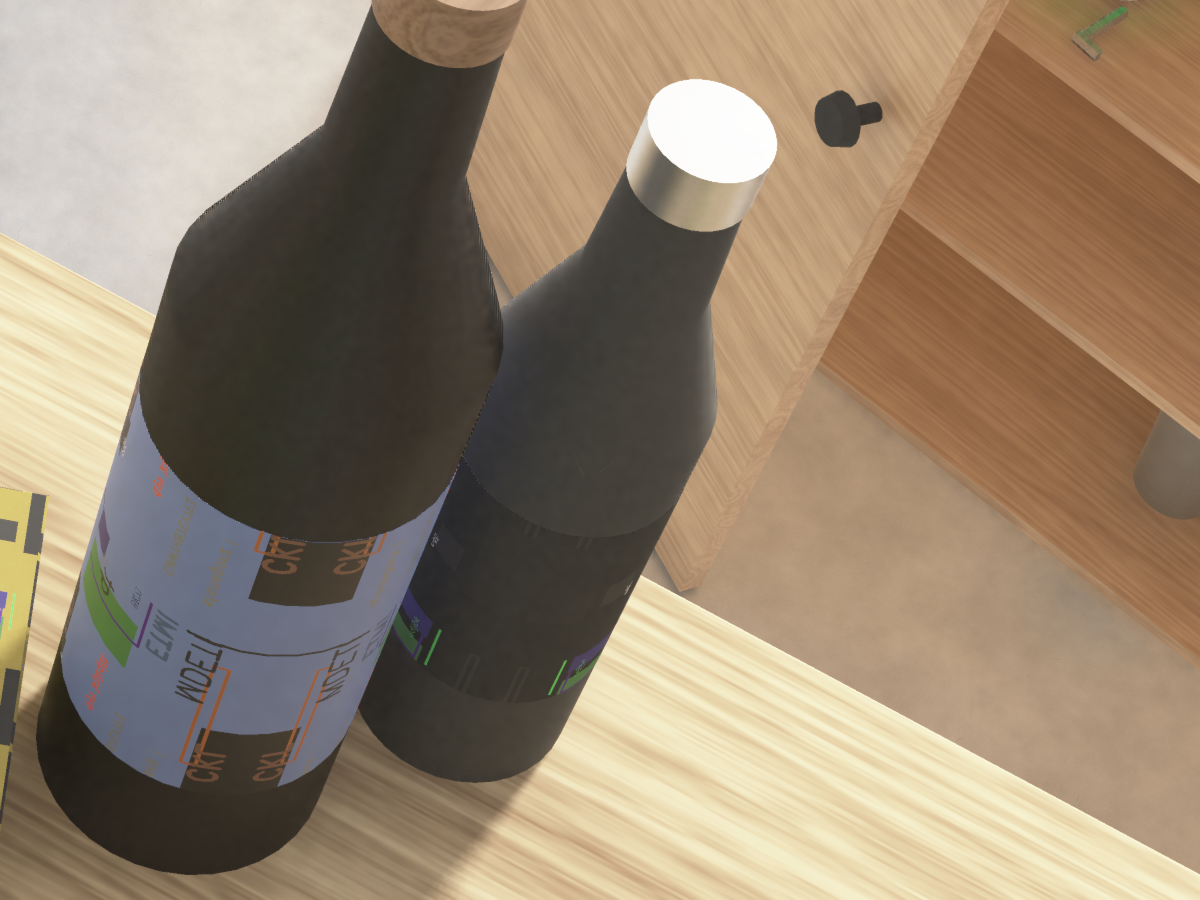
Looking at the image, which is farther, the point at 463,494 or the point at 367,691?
the point at 367,691

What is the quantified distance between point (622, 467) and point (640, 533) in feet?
0.106

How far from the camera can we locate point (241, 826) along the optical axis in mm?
933

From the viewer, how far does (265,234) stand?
79.2 cm

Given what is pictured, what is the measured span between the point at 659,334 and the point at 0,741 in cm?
19.1

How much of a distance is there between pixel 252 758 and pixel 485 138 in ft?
4.147

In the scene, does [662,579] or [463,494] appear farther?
[662,579]

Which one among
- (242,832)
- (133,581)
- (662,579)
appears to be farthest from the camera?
(662,579)

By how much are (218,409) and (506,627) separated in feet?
0.478

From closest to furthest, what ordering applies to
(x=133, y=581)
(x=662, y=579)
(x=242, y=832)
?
(x=133, y=581) < (x=242, y=832) < (x=662, y=579)

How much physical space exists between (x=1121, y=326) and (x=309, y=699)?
1.230 metres

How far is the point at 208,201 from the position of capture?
214.1 cm

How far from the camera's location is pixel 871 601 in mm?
2101

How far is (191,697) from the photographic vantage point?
885 mm

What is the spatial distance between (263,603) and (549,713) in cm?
13.9

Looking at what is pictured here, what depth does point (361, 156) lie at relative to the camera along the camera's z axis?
768 millimetres

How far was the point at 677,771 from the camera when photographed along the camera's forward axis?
100.8cm

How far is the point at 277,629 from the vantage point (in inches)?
33.85

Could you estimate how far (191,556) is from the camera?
847 mm

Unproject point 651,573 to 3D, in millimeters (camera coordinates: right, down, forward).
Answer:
(29, 68, 2070)

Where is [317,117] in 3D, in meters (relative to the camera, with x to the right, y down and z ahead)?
(-0.167, -0.196, 2.202)

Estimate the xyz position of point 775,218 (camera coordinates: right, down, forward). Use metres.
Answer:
(0.089, -0.117, 1.891)

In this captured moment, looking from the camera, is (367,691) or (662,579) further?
(662,579)
